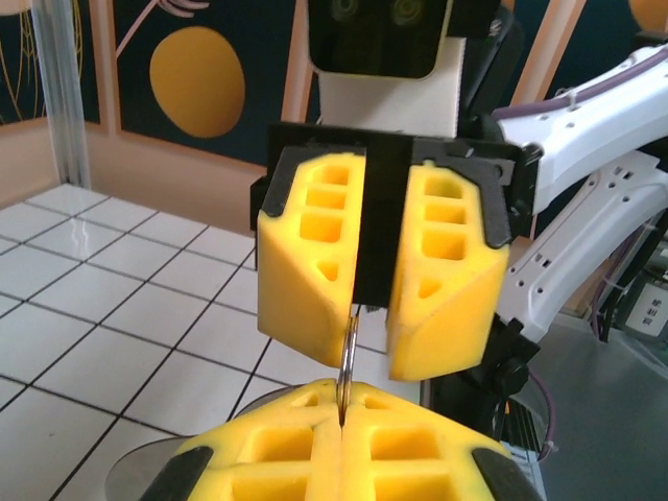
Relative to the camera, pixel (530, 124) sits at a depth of 29.5 cm.
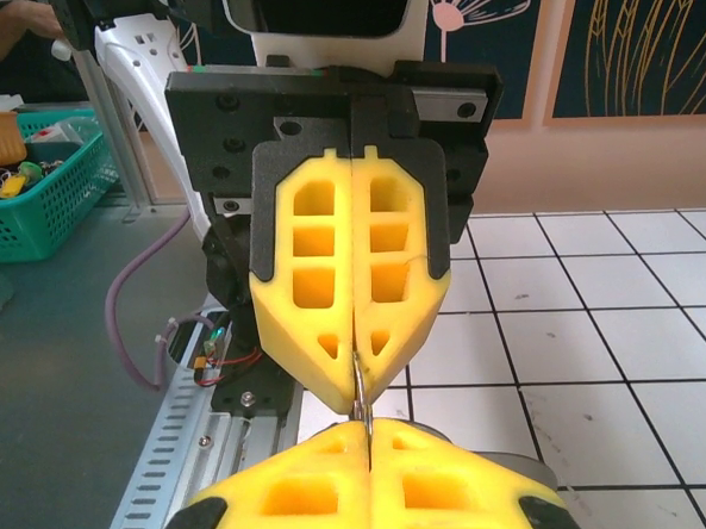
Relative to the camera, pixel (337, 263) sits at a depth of 11.7 cm.
